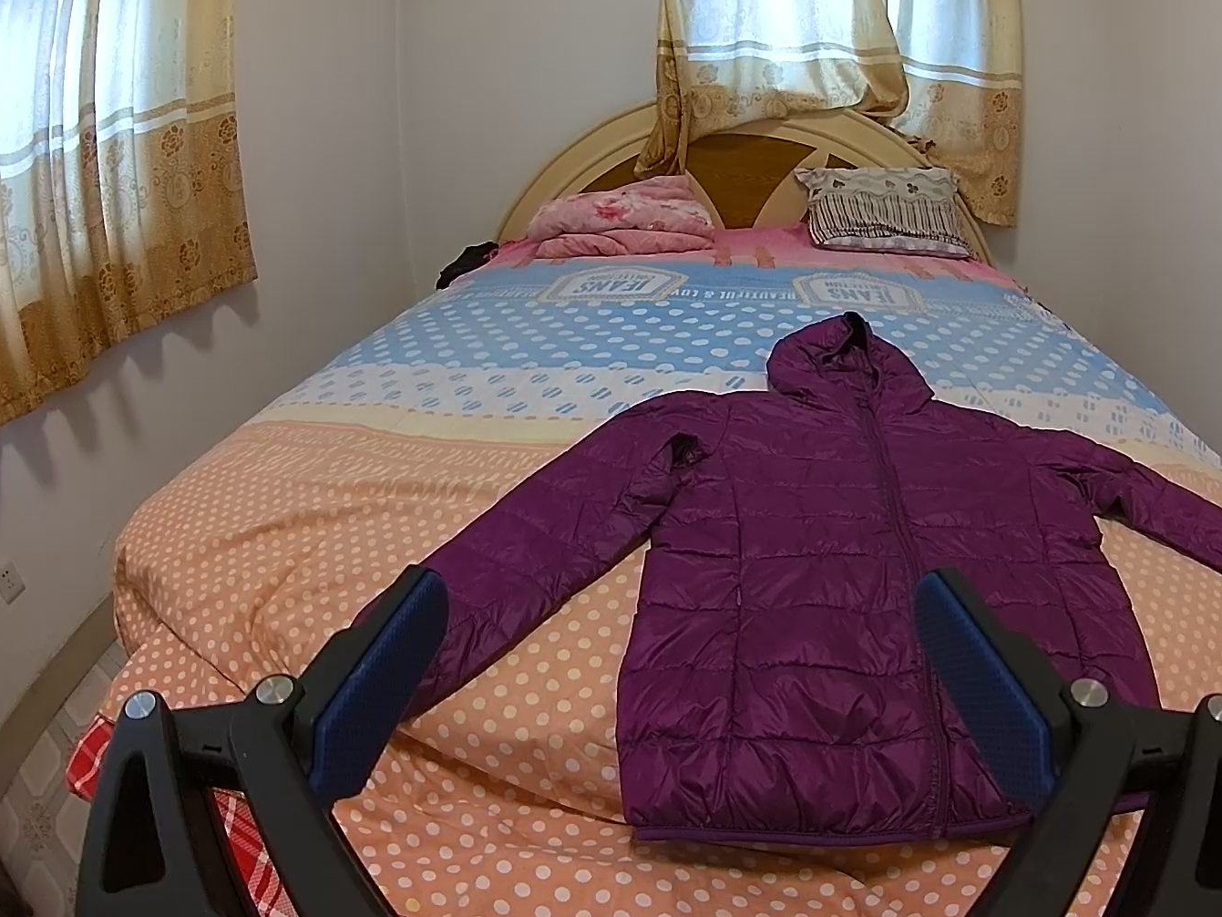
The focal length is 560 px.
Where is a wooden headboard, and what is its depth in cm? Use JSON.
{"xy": [742, 168], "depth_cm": 191.8}
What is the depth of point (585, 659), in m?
0.39
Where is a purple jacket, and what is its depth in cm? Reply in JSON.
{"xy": [782, 706], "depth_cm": 32.5}
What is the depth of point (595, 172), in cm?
200.2
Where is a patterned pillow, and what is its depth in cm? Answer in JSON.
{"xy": [873, 209], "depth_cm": 171.4}
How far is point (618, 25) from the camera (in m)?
1.76
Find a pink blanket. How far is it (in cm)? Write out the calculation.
Pixel: (655, 213)
Opposite edges: (530, 224), (707, 211)
Size in pixels = sqrt((707 - 530)^2 + (224 - 211)^2) = 177 px
True size: about 55.7 cm
Distance from the camera = focal length * true size / size in pixels = 560 * 55.7 / 177 = 176.2 cm
